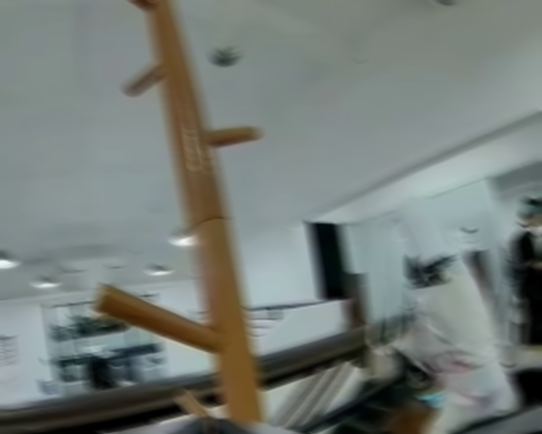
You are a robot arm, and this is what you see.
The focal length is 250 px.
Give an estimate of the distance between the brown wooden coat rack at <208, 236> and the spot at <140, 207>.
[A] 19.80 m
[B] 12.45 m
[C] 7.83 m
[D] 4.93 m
[D] 4.93 m
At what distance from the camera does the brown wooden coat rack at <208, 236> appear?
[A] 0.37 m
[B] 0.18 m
[B] 0.18 m
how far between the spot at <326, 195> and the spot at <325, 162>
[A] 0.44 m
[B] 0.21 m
[A] 0.44 m
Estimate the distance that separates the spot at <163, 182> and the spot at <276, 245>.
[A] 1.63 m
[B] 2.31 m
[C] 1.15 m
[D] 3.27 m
[B] 2.31 m
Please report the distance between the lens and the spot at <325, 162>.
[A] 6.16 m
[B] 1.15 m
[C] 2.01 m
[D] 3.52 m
[D] 3.52 m
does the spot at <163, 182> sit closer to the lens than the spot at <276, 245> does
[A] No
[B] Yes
[B] Yes
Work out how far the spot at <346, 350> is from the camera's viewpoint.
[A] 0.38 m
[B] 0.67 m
[B] 0.67 m
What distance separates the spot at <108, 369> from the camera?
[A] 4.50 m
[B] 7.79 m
[A] 4.50 m
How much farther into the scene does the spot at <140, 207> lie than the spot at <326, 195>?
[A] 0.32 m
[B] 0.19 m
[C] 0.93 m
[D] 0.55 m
[C] 0.93 m
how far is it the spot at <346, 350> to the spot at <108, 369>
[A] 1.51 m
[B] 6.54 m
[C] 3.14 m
[B] 6.54 m
